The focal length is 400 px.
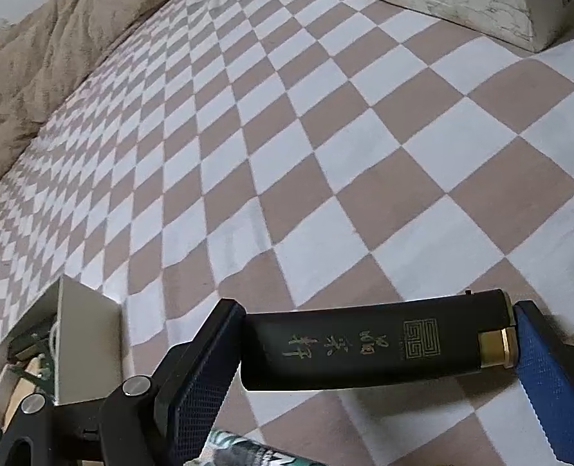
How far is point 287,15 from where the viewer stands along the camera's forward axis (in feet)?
1.096

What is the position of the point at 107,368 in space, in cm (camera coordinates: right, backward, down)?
(-11.5, -22.0, 8.4)

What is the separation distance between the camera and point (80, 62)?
77.5 cm

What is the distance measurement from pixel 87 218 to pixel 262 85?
0.752ft

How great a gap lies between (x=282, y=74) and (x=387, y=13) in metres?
0.089

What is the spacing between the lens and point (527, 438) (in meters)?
0.092

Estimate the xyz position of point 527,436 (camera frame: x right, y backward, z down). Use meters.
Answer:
(0.068, -0.092, 0.064)

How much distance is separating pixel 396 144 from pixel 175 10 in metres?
0.581

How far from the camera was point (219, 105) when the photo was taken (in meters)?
0.311

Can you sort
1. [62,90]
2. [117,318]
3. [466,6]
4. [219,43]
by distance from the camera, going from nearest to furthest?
1. [466,6]
2. [117,318]
3. [219,43]
4. [62,90]

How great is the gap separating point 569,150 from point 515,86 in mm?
46

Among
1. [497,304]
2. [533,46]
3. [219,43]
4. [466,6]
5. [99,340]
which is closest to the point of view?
[497,304]

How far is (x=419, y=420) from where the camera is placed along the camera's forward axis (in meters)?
0.117

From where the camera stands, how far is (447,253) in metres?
0.137

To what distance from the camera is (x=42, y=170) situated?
0.618 m

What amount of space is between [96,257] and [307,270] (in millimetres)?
227

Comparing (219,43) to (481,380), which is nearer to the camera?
(481,380)

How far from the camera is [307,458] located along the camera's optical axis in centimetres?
13.1

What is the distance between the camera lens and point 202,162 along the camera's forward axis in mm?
279

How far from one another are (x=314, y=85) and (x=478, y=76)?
11.1 cm

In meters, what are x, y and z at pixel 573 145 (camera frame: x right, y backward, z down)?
(0.108, -0.120, -0.033)

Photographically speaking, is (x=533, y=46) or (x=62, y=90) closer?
(x=533, y=46)

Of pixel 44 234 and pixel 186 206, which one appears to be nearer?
pixel 186 206
